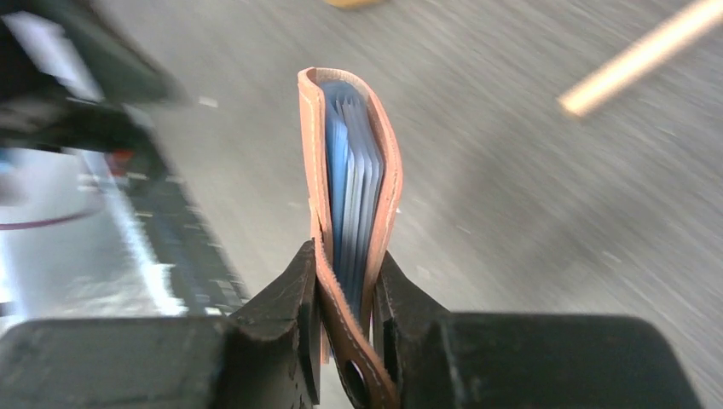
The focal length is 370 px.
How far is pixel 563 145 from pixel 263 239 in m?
0.291

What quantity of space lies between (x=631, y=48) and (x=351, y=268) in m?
0.267

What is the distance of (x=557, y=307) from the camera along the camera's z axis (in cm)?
26.7

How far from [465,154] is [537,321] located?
0.919ft

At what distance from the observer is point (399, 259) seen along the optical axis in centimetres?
32.2

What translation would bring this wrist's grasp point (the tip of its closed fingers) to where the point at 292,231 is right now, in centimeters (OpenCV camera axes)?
(-6.2, 0.4, 22.6)

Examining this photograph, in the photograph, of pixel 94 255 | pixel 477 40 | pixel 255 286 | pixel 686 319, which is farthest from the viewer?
pixel 94 255

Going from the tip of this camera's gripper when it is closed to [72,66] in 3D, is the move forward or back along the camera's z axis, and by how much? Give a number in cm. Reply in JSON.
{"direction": "forward", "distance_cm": 4.2}

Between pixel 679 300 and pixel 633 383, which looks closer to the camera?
pixel 633 383

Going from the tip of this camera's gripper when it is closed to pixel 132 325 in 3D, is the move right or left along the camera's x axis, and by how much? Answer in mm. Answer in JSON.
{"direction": "left", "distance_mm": 18}

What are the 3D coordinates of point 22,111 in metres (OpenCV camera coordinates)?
(-0.188, -0.055, 0.205)

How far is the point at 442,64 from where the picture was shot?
310mm

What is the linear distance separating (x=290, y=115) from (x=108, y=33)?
212mm

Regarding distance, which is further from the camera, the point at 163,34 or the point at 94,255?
the point at 94,255

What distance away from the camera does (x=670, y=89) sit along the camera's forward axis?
0.787ft

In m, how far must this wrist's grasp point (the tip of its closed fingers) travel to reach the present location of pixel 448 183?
0.179

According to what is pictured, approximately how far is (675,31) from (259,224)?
0.373m

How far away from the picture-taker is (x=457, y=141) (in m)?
0.302

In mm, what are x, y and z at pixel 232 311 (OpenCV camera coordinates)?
(-138, 114, 408)

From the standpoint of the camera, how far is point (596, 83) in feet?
0.843

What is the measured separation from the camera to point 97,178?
531 mm

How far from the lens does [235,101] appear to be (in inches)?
16.36

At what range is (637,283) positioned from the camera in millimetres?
245

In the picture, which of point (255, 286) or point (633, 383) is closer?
point (633, 383)

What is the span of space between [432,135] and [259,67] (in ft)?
0.698

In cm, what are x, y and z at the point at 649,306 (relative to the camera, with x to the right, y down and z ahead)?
(19.4, 6.4, 24.2)

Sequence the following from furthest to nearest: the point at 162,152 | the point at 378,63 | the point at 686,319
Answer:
the point at 162,152
the point at 378,63
the point at 686,319
